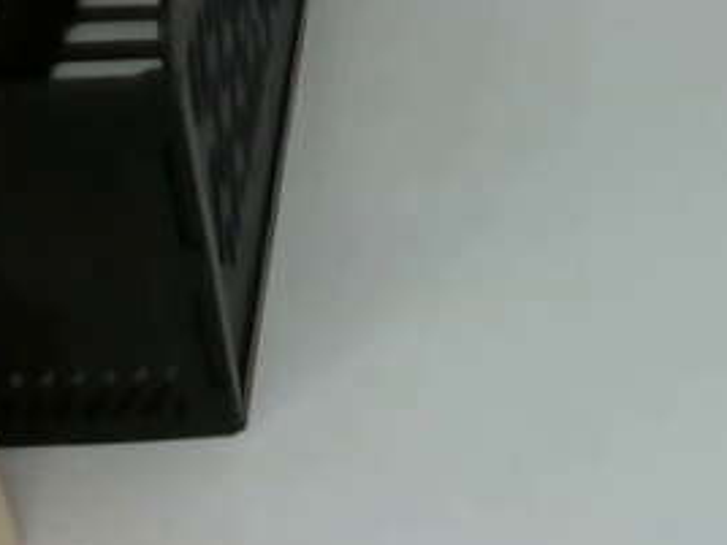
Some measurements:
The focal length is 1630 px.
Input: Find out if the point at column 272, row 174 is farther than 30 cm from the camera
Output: yes
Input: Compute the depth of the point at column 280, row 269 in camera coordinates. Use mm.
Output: 421 mm
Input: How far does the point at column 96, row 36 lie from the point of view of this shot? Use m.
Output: 0.534 m
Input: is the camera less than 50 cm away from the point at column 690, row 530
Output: yes
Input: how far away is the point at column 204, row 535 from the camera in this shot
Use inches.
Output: 13.6 in
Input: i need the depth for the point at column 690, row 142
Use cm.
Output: 45.3 cm
